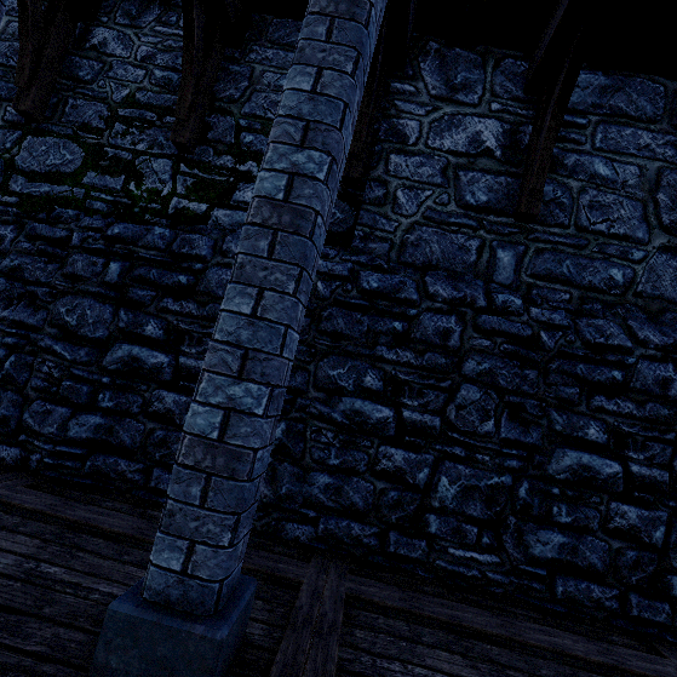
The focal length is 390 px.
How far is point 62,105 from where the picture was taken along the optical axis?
17.2ft

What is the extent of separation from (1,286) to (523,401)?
5870 millimetres

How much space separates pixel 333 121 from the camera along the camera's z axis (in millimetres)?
2054

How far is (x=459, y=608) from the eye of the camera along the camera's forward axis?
301 cm

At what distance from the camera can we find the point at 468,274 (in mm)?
4358

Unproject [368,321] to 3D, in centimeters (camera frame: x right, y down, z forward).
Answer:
(32, -17, 399)

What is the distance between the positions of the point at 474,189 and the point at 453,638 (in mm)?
4352

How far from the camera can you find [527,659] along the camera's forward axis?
2.57 meters

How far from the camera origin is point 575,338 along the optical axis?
3915mm

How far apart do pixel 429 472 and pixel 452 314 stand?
1.62 metres

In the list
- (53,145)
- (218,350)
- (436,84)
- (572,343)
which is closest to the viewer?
(218,350)

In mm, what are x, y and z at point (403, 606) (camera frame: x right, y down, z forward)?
(500, 2040, 2871)

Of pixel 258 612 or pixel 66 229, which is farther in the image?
pixel 66 229

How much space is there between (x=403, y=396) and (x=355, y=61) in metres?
2.75

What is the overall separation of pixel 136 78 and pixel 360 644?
21.5 feet

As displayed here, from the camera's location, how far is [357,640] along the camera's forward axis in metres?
2.41

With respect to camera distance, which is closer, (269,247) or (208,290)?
(269,247)

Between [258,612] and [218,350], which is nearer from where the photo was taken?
[218,350]

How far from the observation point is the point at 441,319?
3.98 meters

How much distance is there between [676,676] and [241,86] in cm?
720

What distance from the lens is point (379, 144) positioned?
4.68 m

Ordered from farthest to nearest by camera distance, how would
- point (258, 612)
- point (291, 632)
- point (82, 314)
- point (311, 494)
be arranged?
point (82, 314) > point (311, 494) > point (258, 612) > point (291, 632)

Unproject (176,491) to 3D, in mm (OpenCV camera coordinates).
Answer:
(-756, 715, 1831)
